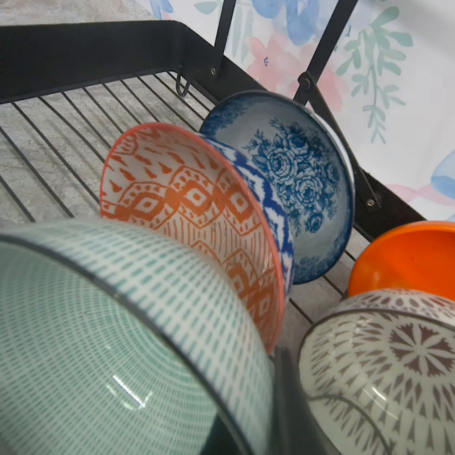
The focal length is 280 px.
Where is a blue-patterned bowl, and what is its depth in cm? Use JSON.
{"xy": [259, 123], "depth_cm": 19.4}
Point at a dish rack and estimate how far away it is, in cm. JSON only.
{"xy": [51, 77], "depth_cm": 22.5}
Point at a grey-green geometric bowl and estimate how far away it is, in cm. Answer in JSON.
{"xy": [104, 348], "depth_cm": 12.1}
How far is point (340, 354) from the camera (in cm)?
17.2
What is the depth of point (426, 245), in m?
0.17
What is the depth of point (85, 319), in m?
0.12
